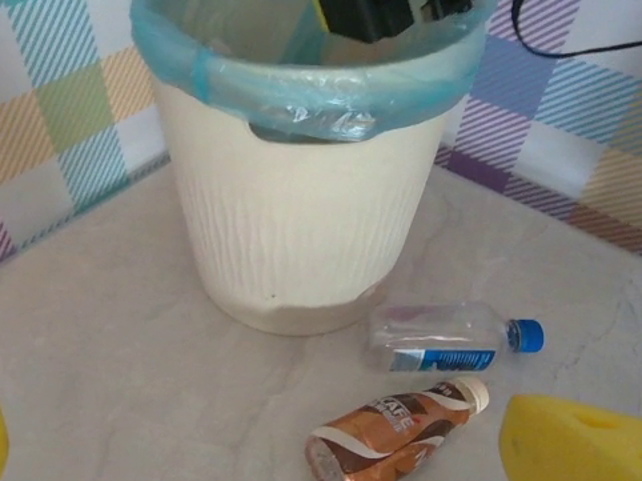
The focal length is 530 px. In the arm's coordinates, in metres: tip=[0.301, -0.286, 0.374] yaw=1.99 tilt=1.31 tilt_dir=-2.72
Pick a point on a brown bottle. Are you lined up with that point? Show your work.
Brown bottle: pixel (396, 440)
Going straight down, the gripper lands: below the image
Offset right in the image ≈ 0.105 m
Offset up in the image ≈ 0.139 m
Image right, in the arm's axes = (cos(yaw), sin(yaw)) = (cos(1.99), sin(1.99)) = (-0.407, 0.913)
Image up, in the arm's axes = (-sin(yaw), cos(yaw)) = (-0.913, -0.407)
Move = offset right × image right + offset up × image up = 0.105 × (-0.407, 0.913) + 0.139 × (-0.913, -0.407) = (-0.170, 0.039) m
New position = tip + move = (0.301, -0.286) + (-0.170, 0.039) = (0.131, -0.247) m
Length of the move = √((-0.170)² + 0.039²) = 0.174 m
Lined up (within 0.02 m)? 0.174 ≥ 0.02, so no
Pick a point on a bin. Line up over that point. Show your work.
Bin: pixel (296, 224)
Going straight down, the gripper lands: below the image
Offset right in the image ≈ 0.034 m
Offset up in the image ≈ 0.256 m
Image right, in the arm's axes = (cos(yaw), sin(yaw)) = (cos(1.99), sin(1.99)) = (-0.407, 0.913)
Image up, in the arm's axes = (-sin(yaw), cos(yaw)) = (-0.913, -0.407)
Move = offset right × image right + offset up × image up = 0.034 × (-0.407, 0.913) + 0.256 × (-0.913, -0.407) = (-0.248, -0.073) m
New position = tip + move = (0.301, -0.286) + (-0.248, -0.073) = (0.053, -0.359) m
Length of the move = √((-0.248)² + (-0.073)²) = 0.259 m
Lined up to begin with (within 0.02 m)? 0.259 ≥ 0.02, so no
